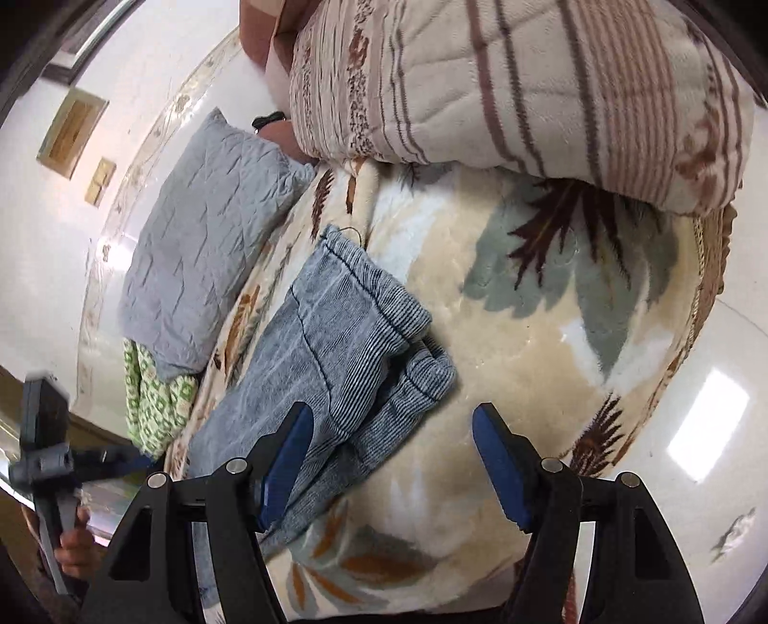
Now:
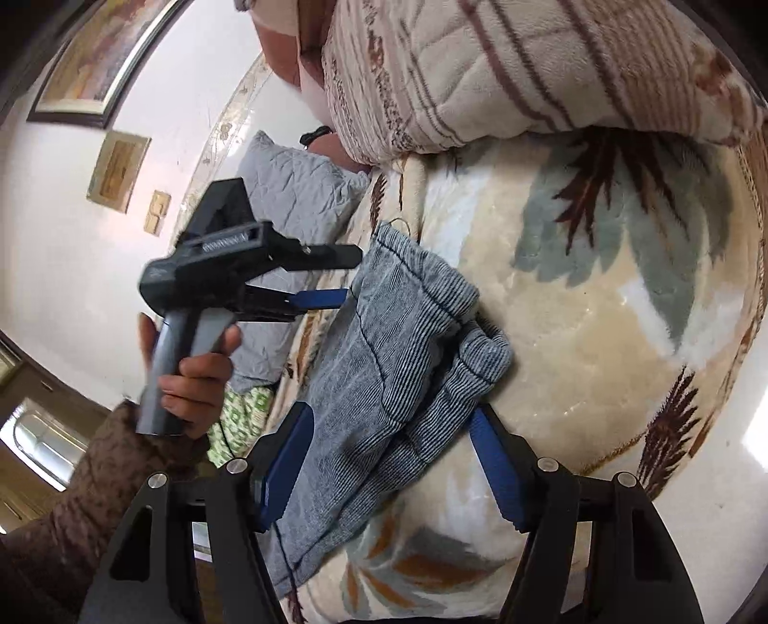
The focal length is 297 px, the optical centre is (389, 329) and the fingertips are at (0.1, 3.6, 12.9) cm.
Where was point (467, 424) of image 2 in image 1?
[410, 436]
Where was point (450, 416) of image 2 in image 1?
[396, 428]
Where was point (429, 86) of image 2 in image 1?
[409, 103]
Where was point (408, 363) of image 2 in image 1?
[359, 379]
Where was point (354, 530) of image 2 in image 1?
[298, 531]
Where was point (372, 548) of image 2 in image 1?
[317, 548]
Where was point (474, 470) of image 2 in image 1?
[417, 476]
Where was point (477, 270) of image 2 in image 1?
[425, 291]
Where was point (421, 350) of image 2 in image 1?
[374, 368]
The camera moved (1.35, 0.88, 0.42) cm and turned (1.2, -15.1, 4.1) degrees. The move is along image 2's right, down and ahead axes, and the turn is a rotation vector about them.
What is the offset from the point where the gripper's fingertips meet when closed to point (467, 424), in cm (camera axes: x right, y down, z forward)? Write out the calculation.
Match in image 1: (410, 436)
Lens distortion: too large to triangulate
Depth ≈ 12.0 cm
Right of the camera ≈ 3.4 cm
Down from the camera ≈ 4.1 cm
From the fingertips = (right, down, depth) − fingertips = (3.4, 4.1, 12.0) − (0.1, 3.6, 12.9) = (3.3, 0.5, -0.9) cm
Would closing now pinch that exact spot? maybe
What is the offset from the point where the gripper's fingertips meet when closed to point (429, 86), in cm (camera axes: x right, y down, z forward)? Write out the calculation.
Match in image 1: (409, 103)
Lens distortion: too large to triangulate
Depth ≈ 11.9 cm
Right of the camera ≈ 2.2 cm
Down from the camera ≈ -13.1 cm
From the fingertips = (right, down, depth) − fingertips = (2.2, -13.1, 11.9) − (0.1, 3.6, 12.9) = (2.1, -16.7, -1.0) cm
Would closing now pinch that exact spot? no
